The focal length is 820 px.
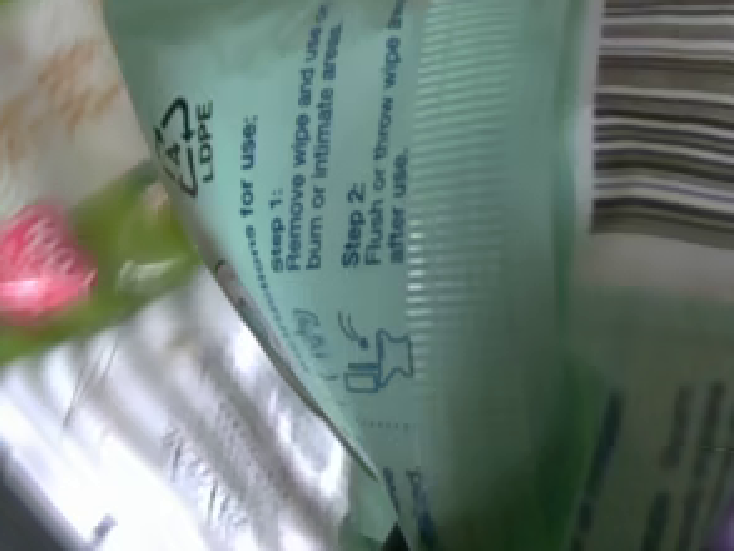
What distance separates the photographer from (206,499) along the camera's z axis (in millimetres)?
147

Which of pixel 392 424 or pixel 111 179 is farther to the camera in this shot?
pixel 111 179

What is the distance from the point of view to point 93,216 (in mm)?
114

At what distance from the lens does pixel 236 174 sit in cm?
9.2

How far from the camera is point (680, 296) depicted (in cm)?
7.3

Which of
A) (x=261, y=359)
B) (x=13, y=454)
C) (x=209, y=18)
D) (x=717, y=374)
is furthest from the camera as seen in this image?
(x=13, y=454)

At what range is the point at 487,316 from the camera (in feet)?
0.255

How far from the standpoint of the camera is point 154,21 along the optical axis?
0.105m

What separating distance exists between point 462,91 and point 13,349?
0.080 meters

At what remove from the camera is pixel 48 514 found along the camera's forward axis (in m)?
0.171

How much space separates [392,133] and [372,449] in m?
0.032

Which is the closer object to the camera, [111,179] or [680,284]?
[680,284]

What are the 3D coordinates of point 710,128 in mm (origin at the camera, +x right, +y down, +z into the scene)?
(33, -14, 73)

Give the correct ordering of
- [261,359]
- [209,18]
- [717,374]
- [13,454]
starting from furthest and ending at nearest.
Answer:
1. [13,454]
2. [261,359]
3. [209,18]
4. [717,374]

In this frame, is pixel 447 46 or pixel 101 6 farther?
pixel 101 6

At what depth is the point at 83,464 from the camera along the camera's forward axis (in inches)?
6.20

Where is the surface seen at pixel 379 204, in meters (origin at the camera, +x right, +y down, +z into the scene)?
(0.002, -0.007, 0.083)

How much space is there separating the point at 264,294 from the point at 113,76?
0.039 meters

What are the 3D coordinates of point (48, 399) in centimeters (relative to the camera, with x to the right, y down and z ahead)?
(-5.3, 2.1, 15.2)

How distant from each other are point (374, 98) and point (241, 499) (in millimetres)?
84

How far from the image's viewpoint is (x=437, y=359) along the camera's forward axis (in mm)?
79
